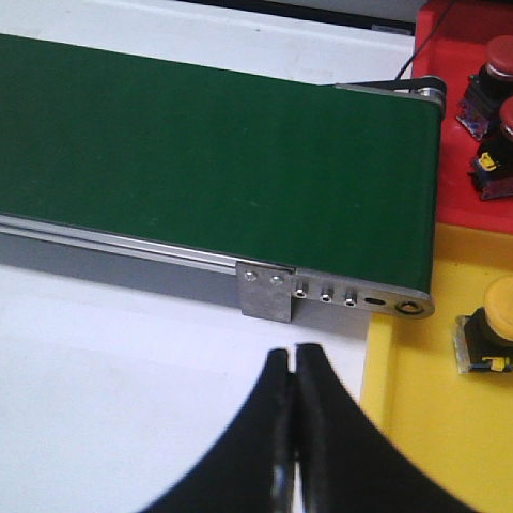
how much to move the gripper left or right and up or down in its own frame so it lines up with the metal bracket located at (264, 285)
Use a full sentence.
The in-plane displacement from the gripper axis to the metal bracket located at (264, 285) amounts to 0.8 in to the left and 2.5 in down.
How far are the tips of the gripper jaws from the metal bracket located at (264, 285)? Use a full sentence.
From the fingertips, the distance to the metal bracket located at (264, 285) comes to 7.8 in.
